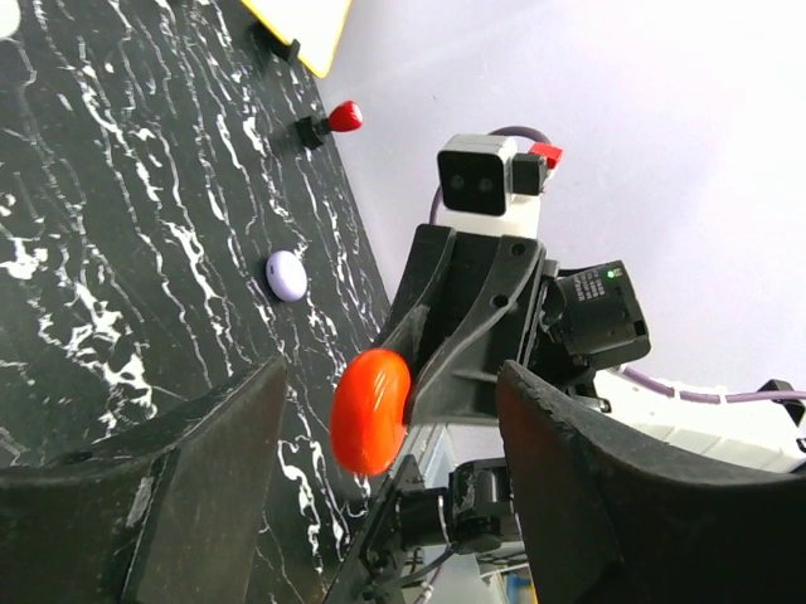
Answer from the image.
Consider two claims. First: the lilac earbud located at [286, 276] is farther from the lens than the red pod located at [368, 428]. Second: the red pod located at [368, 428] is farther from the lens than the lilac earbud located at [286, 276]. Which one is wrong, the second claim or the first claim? the second claim
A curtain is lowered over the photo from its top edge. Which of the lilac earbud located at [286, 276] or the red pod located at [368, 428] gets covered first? the lilac earbud
